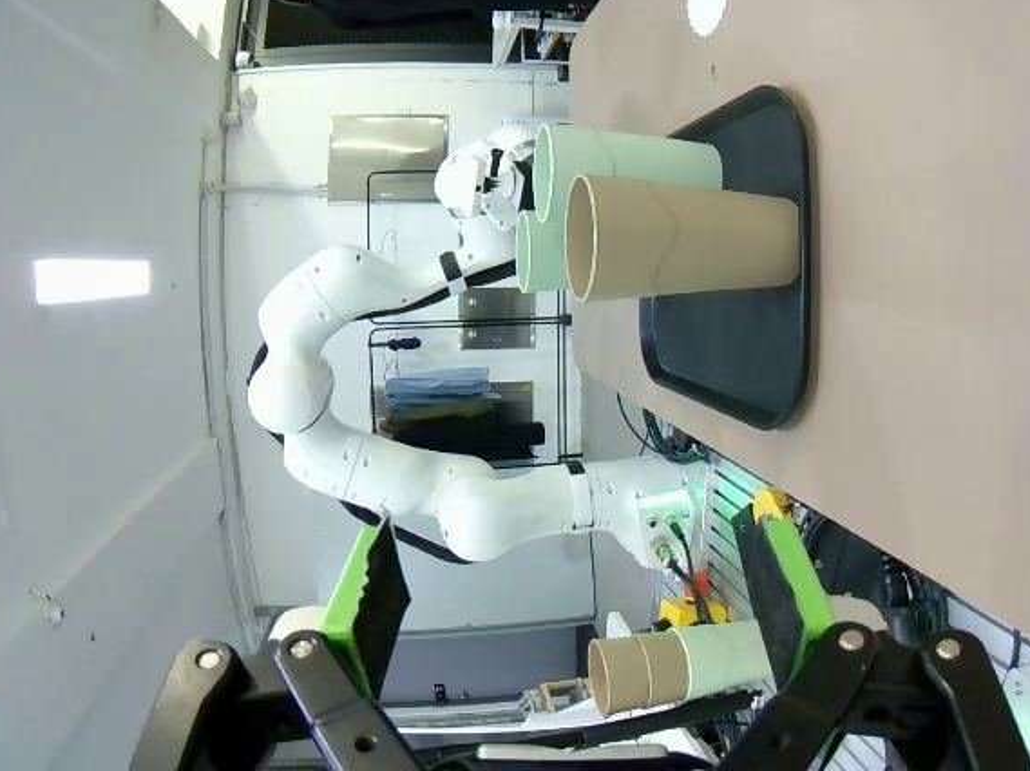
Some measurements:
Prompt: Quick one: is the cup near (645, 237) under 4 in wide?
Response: Yes.

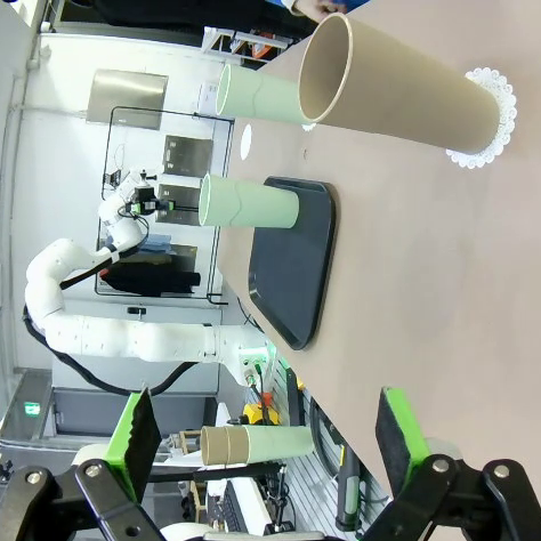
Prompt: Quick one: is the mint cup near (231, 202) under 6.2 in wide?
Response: Yes.

